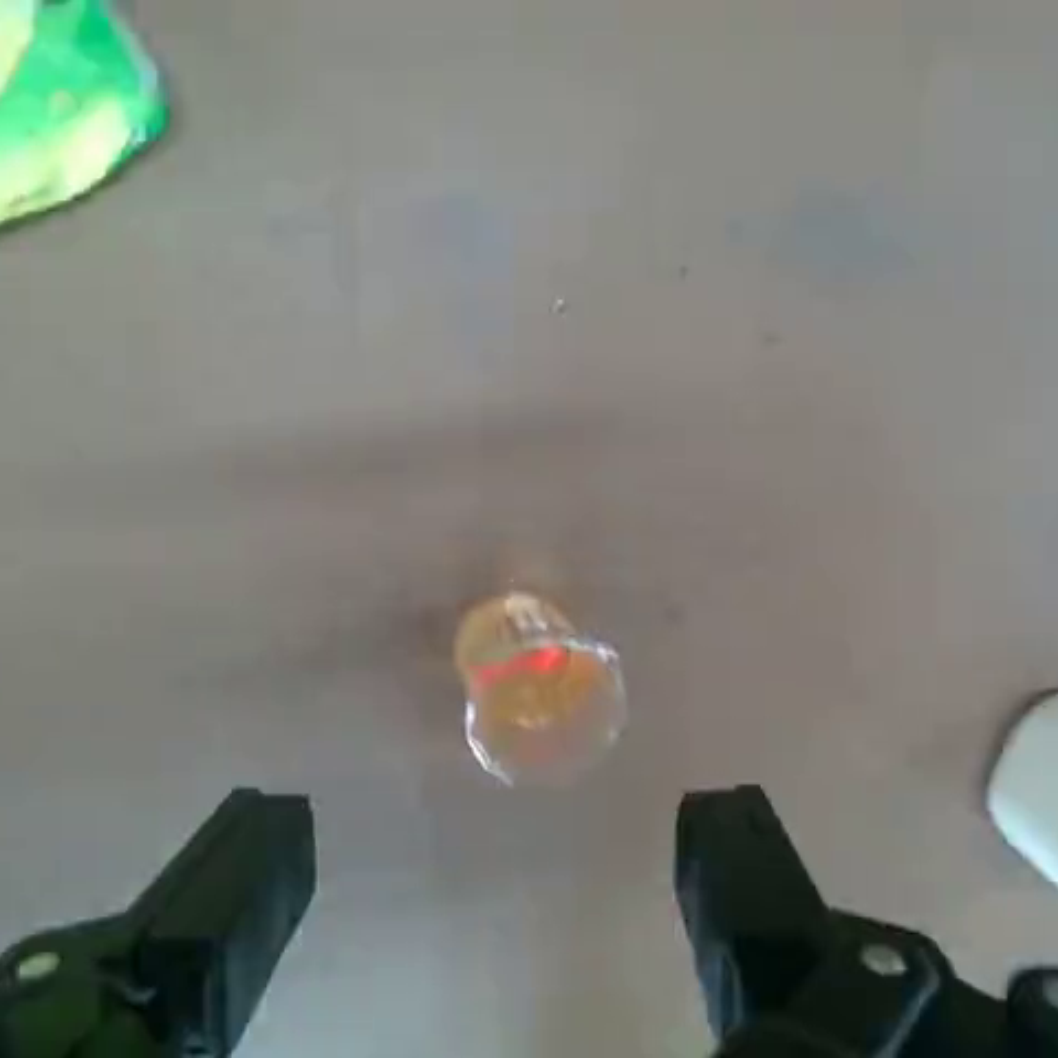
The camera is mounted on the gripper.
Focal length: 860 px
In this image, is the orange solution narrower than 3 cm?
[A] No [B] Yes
A
